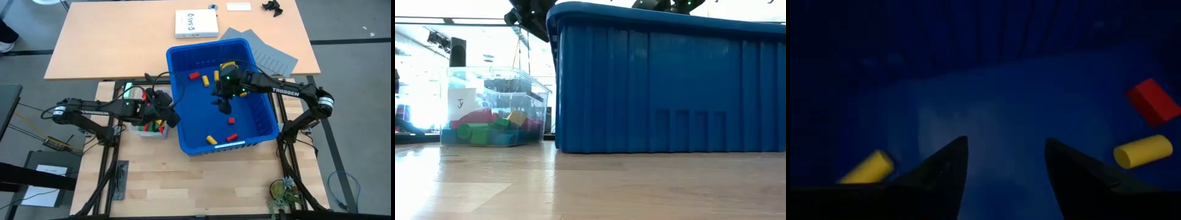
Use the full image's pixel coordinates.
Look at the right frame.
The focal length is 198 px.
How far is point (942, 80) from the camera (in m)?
0.310
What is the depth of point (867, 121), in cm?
28.7
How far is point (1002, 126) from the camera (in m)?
0.287
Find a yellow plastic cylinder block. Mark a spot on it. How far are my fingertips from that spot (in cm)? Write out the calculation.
Where the fingertips would meet: at (1007, 144), depth ≈ 10.9 cm
Yellow plastic cylinder block: at (1143, 150), depth ≈ 24.8 cm
Forward = object depth - fingertip depth = 24.8 - 10.9 = 13.9 cm
Right of the fingertips ≈ 18.8 cm
Down from the fingertips ≈ 3.2 cm
Straight-line distance = √(forward² + right² + down²) = √(13.9² + 18.8² + 3.2²) = 23.6 cm
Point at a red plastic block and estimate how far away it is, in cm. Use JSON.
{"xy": [1153, 101], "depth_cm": 27.1}
